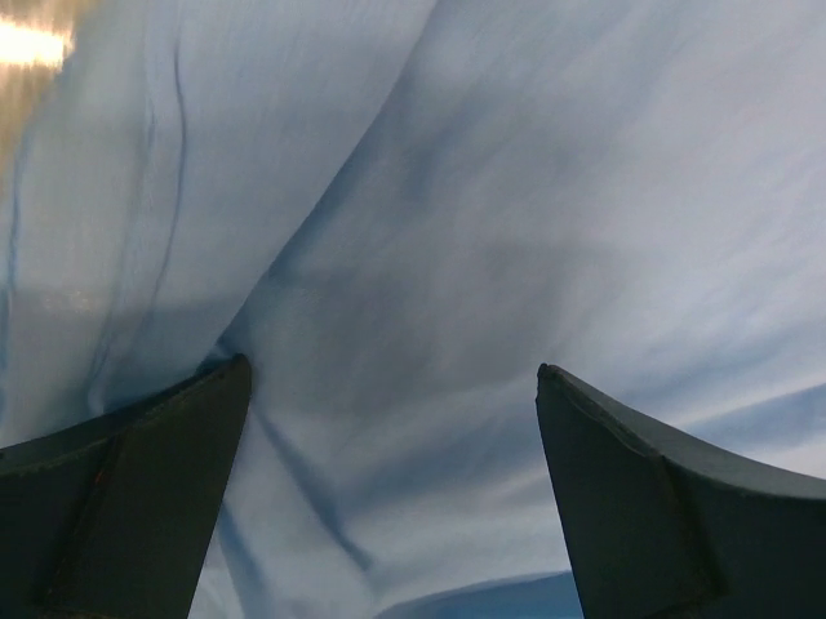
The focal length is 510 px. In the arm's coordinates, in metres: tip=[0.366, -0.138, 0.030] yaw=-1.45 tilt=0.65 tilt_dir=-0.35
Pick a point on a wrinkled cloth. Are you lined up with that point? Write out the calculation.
Wrinkled cloth: at (403, 203)
Where the gripper would land if lowered straight down: (376, 351)
Offset right in the picture: about 0.009 m
Offset up in the picture: about 0.047 m
Picture right, in the arm's axes = (cos(yaw), sin(yaw)) = (cos(-1.45), sin(-1.45)) = (0.121, -0.993)
Picture up, in the arm's axes = (-sin(yaw), cos(yaw)) = (0.993, 0.121)
Move = offset right * picture right + offset up * picture up = 0.009 * (0.121, -0.993) + 0.047 * (0.993, 0.121) = (0.048, -0.003) m
Goal = tip + move = (0.366, -0.138) + (0.048, -0.003) = (0.414, -0.141) m
Distance to move = sqrt(0.048^2 + (-0.003)^2) = 0.048 m
Lined up (within 0.02 m)? 0.048 >= 0.02, so no
